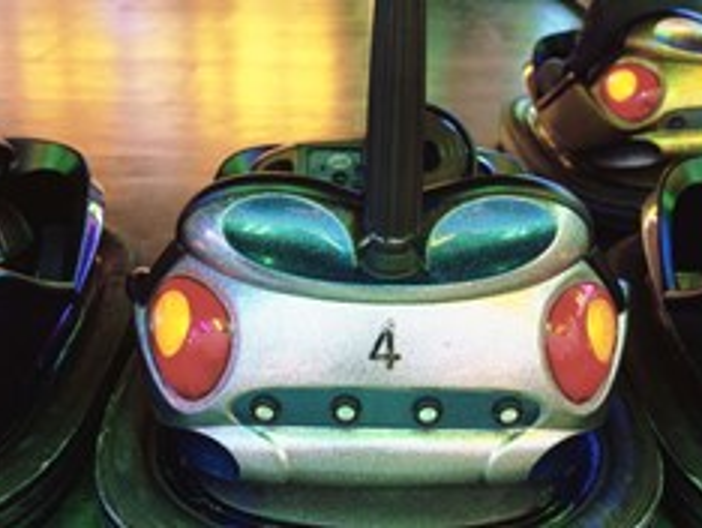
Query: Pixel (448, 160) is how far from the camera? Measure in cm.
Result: Around 354.6 cm
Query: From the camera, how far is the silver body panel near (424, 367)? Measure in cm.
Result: Around 273.2 cm
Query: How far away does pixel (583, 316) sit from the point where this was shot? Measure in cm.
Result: Around 279.3 cm
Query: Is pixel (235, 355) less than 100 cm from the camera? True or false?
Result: False
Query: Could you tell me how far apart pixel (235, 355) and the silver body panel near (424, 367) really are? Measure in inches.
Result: Around 13.0 in
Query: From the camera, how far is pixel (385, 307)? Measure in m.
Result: Around 2.709 m
